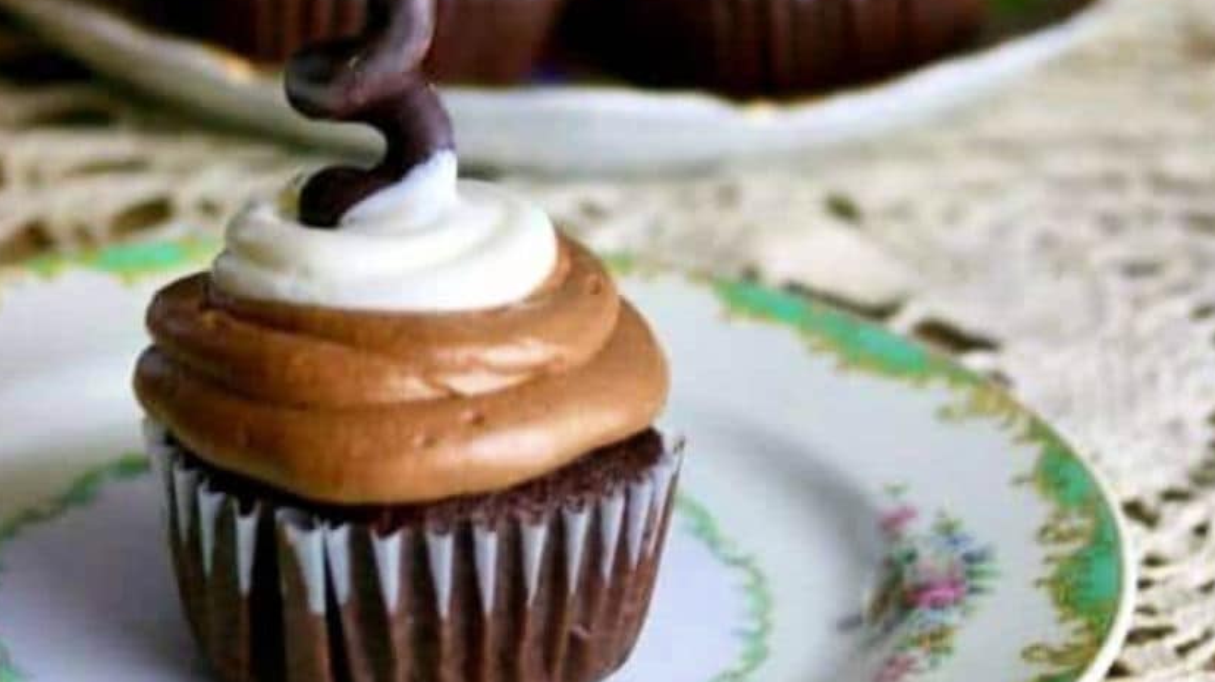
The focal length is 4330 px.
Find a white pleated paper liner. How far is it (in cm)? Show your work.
Position in the image: (414, 603)
Edges: (185, 603), (647, 599)
Apparent size = sqrt((647 - 185)^2 + (603 - 599)^2) = 462 px
Physical size: about 6.0 cm
Depth = focal length * physical size / apparent size = 4330 * 6.0 / 462 = 56.2 cm
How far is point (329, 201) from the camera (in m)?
0.56
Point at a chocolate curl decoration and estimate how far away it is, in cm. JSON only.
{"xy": [380, 44], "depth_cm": 55.6}
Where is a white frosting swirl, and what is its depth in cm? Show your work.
Position in the image: (395, 248)
Edges: (213, 266), (553, 239)
Apparent size = sqrt((553 - 213)^2 + (266 - 239)^2) = 341 px
Physical size: about 4.4 cm
Depth = focal length * physical size / apparent size = 4330 * 4.4 / 341 = 55.9 cm
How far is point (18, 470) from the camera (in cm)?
62.5
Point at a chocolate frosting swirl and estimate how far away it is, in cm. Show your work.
Position in the image: (402, 389)
Edges: (138, 393), (666, 380)
Apparent size = sqrt((666 - 138)^2 + (393 - 380)^2) = 528 px
Physical size: about 6.7 cm
Depth = focal length * physical size / apparent size = 4330 * 6.7 / 528 = 54.9 cm
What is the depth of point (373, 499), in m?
0.55
